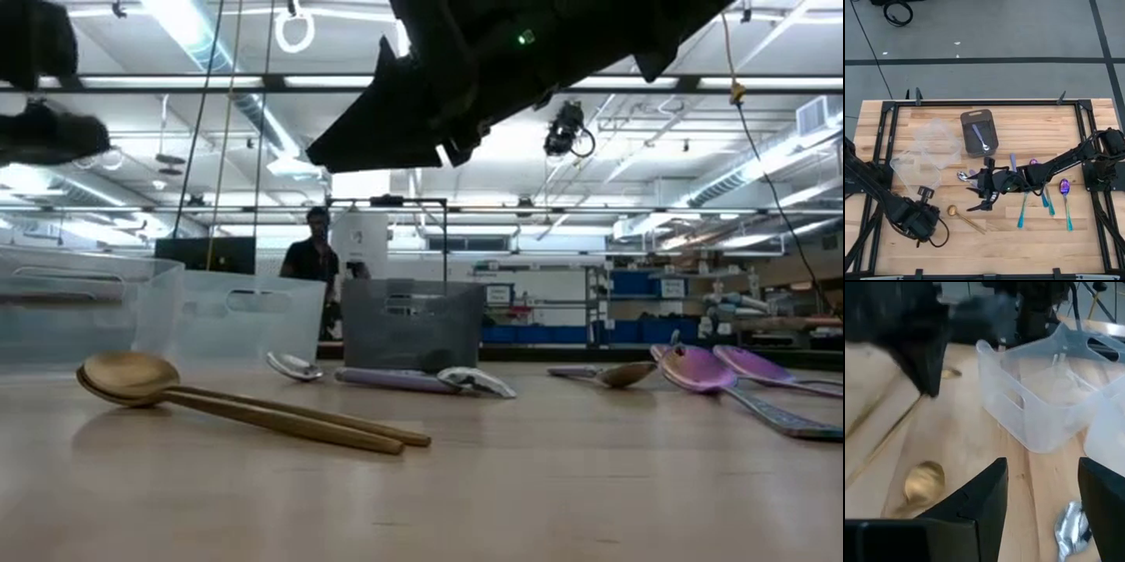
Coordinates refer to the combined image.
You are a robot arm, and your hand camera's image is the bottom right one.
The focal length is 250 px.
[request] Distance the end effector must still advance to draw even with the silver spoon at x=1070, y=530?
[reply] 8.3 centimeters
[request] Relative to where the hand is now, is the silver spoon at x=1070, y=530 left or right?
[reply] right
